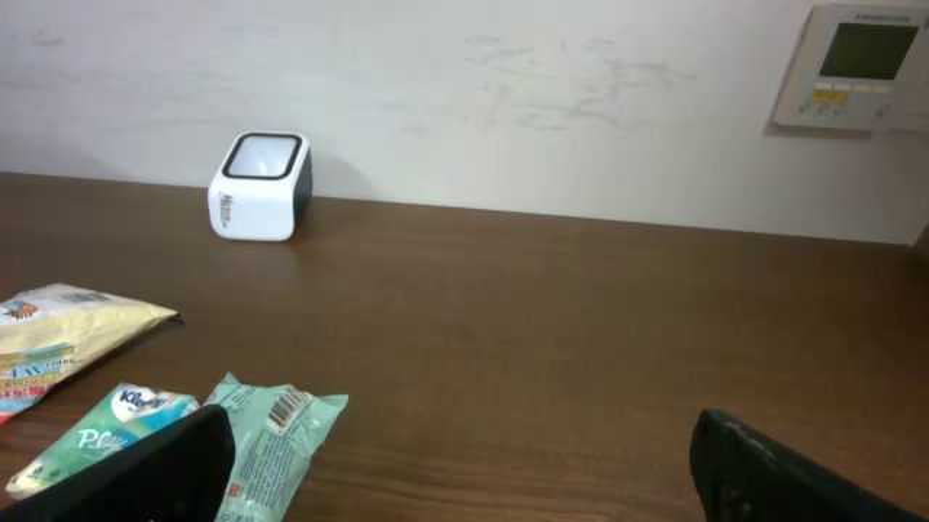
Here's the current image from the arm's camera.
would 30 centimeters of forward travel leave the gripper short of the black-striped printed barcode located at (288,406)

no

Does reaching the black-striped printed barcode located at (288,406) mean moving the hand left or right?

left

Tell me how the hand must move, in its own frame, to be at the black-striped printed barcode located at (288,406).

9.8 centimeters to the left; 11.6 centimeters down; 13.5 centimeters forward

